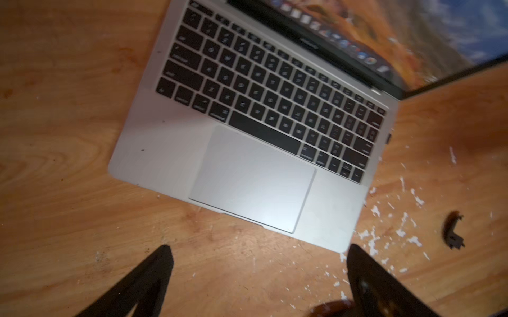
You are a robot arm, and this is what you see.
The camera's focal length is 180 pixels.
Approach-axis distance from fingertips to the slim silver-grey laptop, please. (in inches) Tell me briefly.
Roughly 6.3 inches.

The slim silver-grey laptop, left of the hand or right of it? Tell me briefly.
Hmm, right.

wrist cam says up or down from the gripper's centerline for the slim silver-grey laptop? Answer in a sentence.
The gripper should go up.

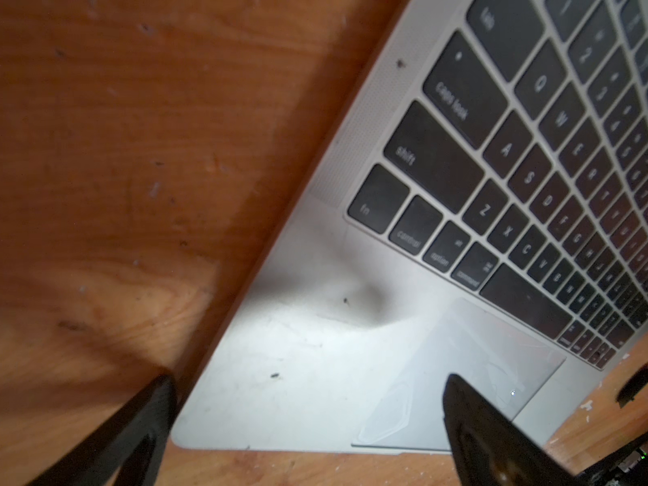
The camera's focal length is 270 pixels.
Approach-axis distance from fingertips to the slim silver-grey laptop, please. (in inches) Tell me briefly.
Roughly 1.2 inches.

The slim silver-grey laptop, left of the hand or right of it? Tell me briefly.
Hmm, right.

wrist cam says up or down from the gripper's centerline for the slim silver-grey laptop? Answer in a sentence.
The gripper should go up.

